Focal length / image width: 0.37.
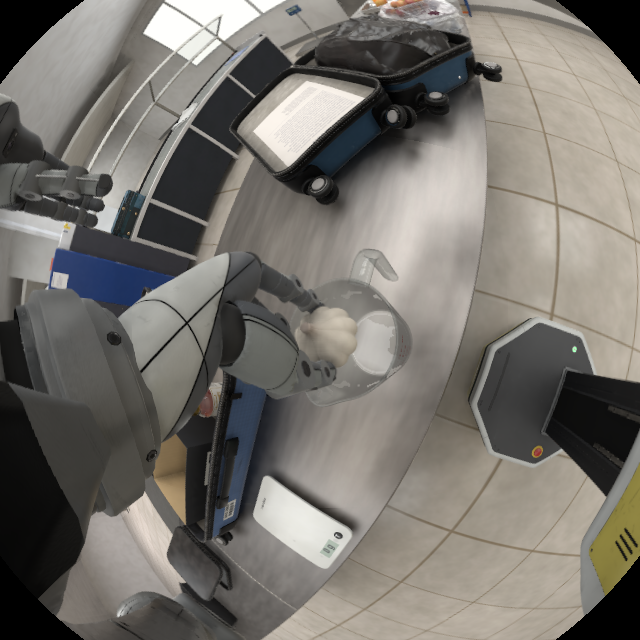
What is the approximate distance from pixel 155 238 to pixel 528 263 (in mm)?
2695

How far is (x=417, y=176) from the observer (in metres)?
0.34

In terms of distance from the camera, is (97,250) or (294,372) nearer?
(294,372)

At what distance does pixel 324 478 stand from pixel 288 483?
9.3cm

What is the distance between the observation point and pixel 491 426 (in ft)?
2.08

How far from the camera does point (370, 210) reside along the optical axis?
0.38 metres

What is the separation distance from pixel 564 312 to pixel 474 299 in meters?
0.48

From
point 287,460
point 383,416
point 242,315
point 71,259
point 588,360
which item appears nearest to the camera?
point 242,315

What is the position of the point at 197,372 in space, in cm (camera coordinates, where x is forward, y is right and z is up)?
(6.1, -3.5, -1.5)

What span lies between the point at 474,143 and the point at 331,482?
2.188 ft

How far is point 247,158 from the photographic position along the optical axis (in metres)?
2.04

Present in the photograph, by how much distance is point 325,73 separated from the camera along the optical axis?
354mm

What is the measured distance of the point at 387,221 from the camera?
0.36 meters

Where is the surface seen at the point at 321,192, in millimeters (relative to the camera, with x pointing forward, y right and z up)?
(364, 3, 215)

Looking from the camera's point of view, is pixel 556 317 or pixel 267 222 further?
pixel 556 317

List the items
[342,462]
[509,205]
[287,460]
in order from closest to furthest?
1. [342,462]
2. [287,460]
3. [509,205]

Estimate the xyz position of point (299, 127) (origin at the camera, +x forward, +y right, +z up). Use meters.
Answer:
(0.394, -0.044, 0.410)

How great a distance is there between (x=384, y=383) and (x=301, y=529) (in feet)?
1.17

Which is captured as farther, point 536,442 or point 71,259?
point 71,259

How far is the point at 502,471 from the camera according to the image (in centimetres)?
73.5

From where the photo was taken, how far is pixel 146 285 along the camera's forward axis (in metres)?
1.69

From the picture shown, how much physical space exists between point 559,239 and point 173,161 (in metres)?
2.89

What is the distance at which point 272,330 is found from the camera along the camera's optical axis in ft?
0.30
